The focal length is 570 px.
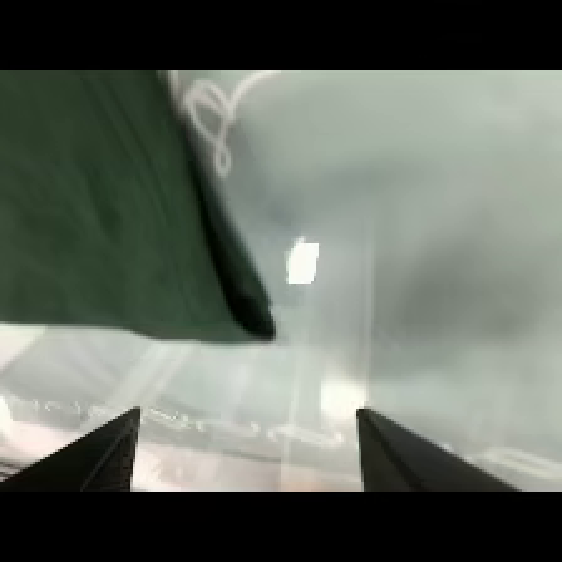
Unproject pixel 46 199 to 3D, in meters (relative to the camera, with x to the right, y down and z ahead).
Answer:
(-0.060, -0.034, 0.175)

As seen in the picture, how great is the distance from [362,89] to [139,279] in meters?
0.096

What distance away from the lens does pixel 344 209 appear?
0.465 feet

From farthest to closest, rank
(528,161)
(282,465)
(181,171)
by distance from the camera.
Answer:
1. (282,465)
2. (181,171)
3. (528,161)

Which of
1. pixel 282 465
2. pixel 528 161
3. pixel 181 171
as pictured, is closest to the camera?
pixel 528 161

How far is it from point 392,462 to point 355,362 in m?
0.033

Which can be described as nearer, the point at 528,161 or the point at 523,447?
the point at 528,161

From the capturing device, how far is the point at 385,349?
6.70 inches

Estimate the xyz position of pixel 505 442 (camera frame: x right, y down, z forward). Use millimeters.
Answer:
(79, 40, 175)

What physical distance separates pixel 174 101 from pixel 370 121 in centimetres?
4.9

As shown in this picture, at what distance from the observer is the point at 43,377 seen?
11.50 inches

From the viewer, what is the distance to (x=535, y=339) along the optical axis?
14.4 centimetres

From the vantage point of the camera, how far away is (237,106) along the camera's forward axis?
13.5cm

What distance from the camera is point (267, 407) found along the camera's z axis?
22.1 centimetres

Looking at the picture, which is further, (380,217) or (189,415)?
(189,415)

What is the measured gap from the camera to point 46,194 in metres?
0.174

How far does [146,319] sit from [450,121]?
0.122m

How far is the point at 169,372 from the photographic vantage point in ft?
0.770

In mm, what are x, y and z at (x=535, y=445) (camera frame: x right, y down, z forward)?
(86, 39, 170)

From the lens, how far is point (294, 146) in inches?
5.33

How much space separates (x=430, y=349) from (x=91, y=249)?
108mm

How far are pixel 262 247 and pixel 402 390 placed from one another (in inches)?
2.52
